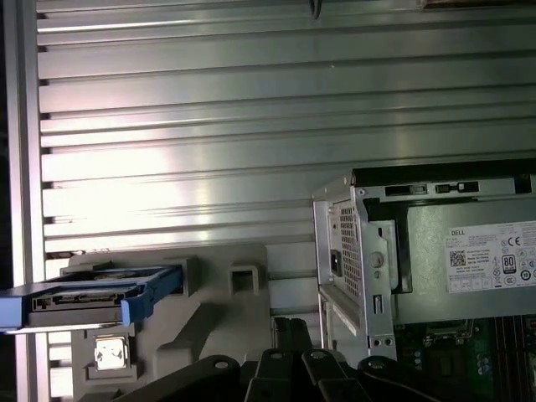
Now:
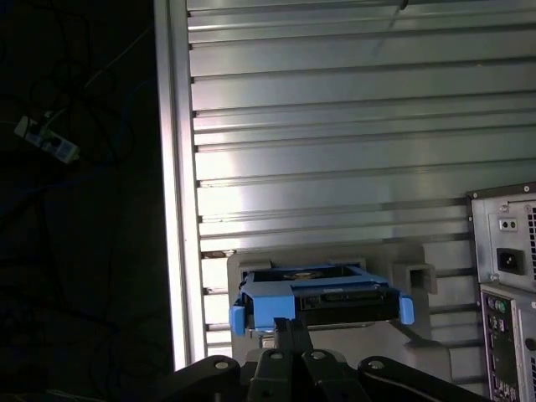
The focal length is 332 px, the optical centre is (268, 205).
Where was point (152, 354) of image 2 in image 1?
hidden
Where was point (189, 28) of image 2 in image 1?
[39, 30]
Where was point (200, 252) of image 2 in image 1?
[45, 253]
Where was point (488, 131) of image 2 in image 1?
[339, 131]
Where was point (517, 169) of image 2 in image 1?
hidden
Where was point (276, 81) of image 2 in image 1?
[126, 83]
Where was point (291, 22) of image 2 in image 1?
[142, 24]
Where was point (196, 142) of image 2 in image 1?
[44, 144]
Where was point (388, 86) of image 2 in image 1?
[237, 87]
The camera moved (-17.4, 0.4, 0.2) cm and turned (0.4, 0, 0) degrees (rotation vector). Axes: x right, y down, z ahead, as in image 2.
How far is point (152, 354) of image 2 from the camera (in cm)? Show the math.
Match in image 1: hidden, so can't triangulate
Depth ≈ 117.4 cm
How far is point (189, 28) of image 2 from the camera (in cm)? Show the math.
Match in image 1: (39, 30)
Lens distortion: small
With the camera's turn undone = (39, 30) rotated by (-0.4, 0, 0) degrees = (40, 33)
Shift in x = 40 - 189 = -149 px
Pixels from centre = 40 - 268 = -228 px
Depth = (focal length * move right - pixels from centre * move ahead) / shift = (332 * (-17.4) - (-228) * 0.2) / (-149) = (-5776.8 - (-45.6)) / (-149) = -5731.2 / (-149) = 38.5 cm
